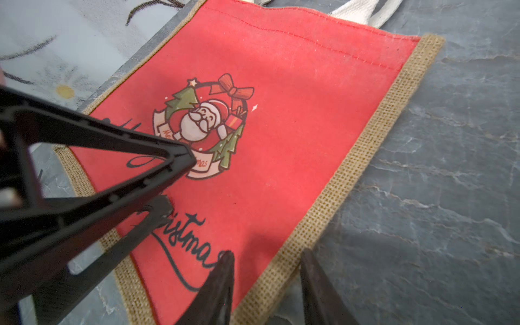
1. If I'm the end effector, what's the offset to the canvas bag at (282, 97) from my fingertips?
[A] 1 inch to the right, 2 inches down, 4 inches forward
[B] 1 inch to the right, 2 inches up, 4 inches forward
[B]
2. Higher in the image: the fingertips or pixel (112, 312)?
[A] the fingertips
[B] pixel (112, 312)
[A]
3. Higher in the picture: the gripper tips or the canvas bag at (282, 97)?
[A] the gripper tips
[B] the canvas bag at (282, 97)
[B]
